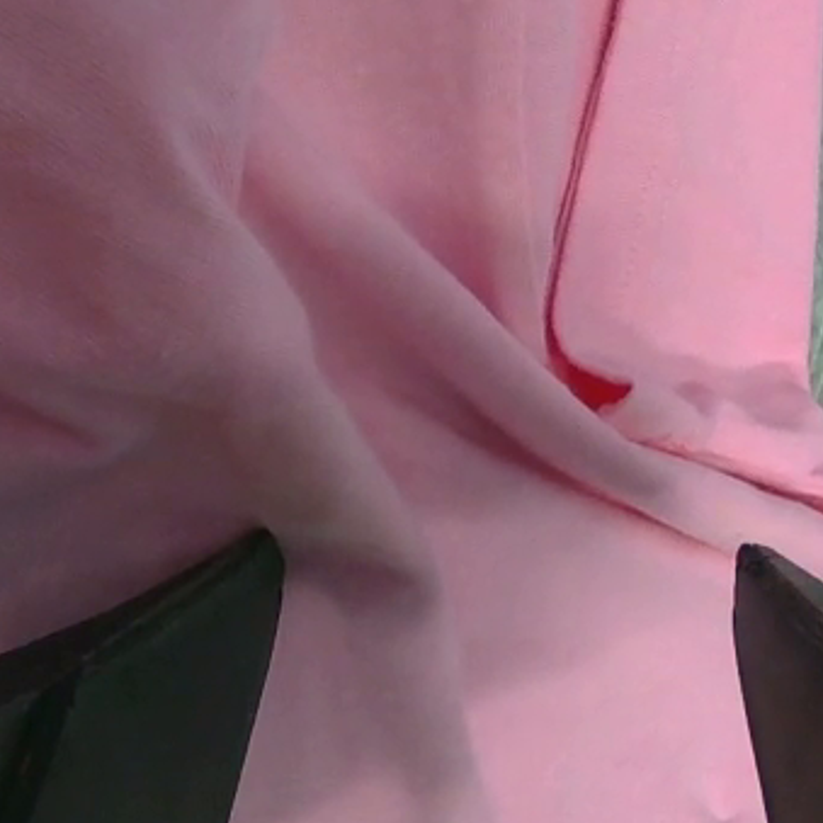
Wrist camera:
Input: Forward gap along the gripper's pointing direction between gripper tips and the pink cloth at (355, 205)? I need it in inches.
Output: Approx. 1.3 in
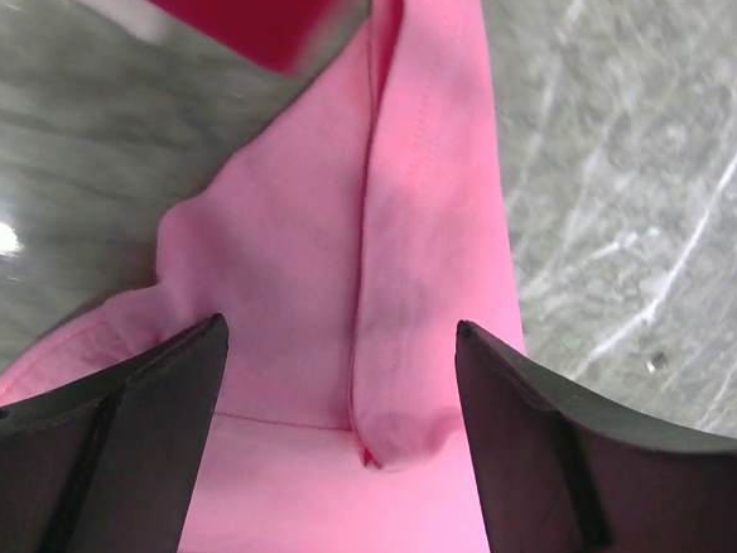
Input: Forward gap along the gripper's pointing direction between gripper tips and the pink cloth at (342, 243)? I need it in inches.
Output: Approx. 1.1 in
